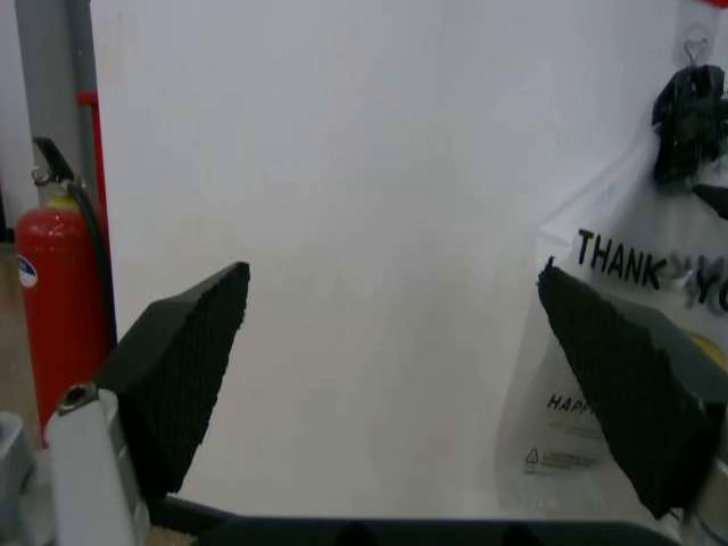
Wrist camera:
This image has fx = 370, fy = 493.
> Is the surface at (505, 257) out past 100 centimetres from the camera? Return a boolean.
False
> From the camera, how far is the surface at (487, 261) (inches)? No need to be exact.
19 inches.
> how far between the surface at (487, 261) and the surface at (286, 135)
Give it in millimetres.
Straight line: 304 millimetres.
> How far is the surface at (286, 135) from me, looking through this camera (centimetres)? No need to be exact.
Looks like 51 centimetres.
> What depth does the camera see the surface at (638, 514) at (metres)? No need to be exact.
Looks like 0.49 metres.
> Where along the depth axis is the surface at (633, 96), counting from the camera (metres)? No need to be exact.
The depth is 0.44 metres.
